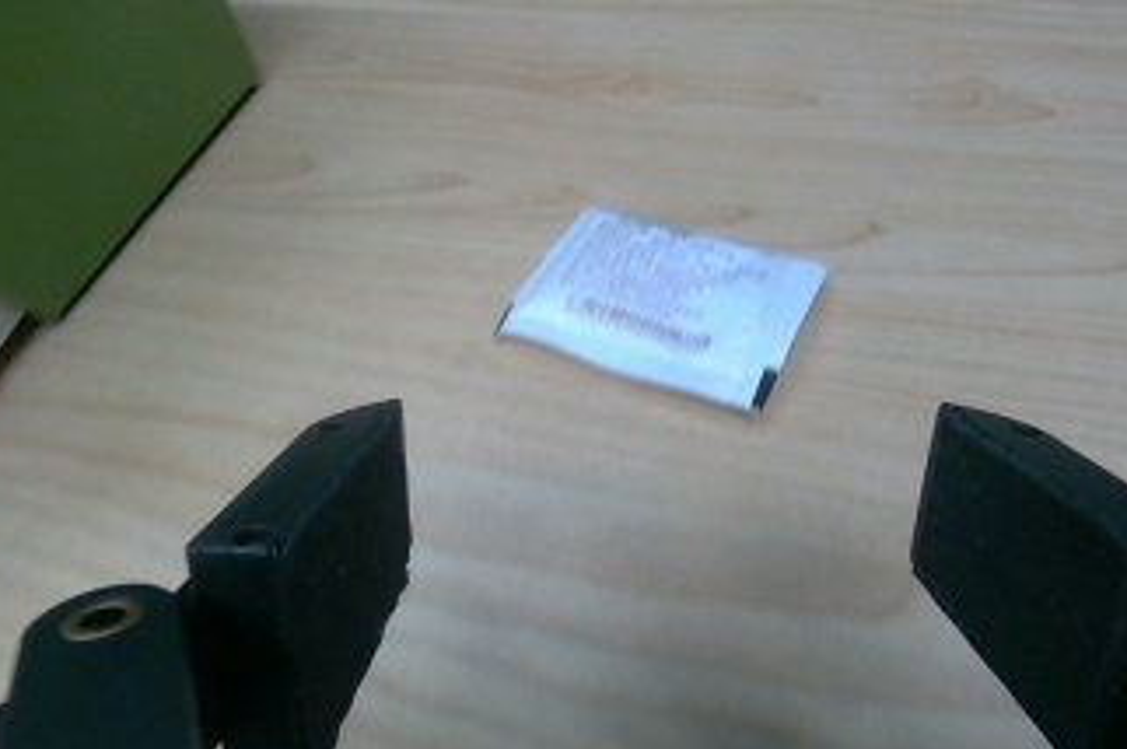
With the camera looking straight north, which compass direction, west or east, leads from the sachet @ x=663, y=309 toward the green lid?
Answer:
west
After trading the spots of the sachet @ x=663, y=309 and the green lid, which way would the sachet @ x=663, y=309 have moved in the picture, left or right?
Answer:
left
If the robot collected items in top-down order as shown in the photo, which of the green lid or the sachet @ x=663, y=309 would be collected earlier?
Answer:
the green lid
